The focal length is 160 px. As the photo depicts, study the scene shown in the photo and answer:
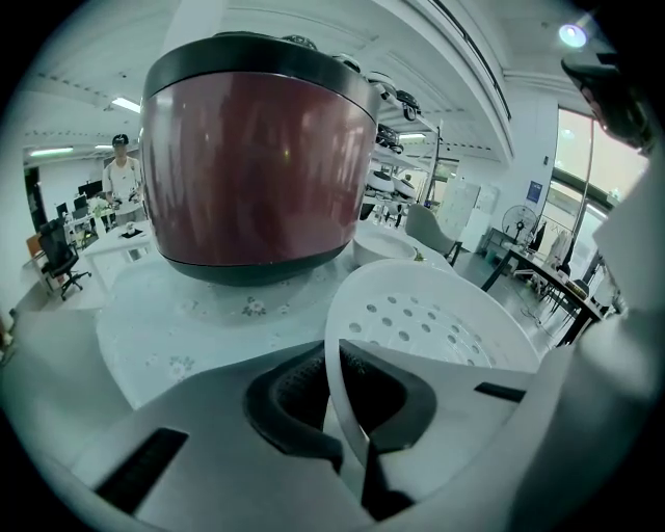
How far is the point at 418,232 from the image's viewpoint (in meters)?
1.131

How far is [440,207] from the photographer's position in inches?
152.45

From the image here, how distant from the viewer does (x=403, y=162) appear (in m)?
1.247

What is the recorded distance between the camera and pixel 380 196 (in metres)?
1.303

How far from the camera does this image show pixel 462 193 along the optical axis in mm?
3210

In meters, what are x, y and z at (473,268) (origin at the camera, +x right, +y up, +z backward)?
(2.947, -0.054, -2.617)

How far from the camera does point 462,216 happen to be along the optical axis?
3330 millimetres

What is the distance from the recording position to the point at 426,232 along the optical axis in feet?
3.483

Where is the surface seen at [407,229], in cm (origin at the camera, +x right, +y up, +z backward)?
(65.7, 31.8, -125.6)

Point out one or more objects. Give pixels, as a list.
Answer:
- steamer tray (436,323)
- maroon cooker (261,157)
- person (123,171)

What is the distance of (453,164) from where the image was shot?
3616mm
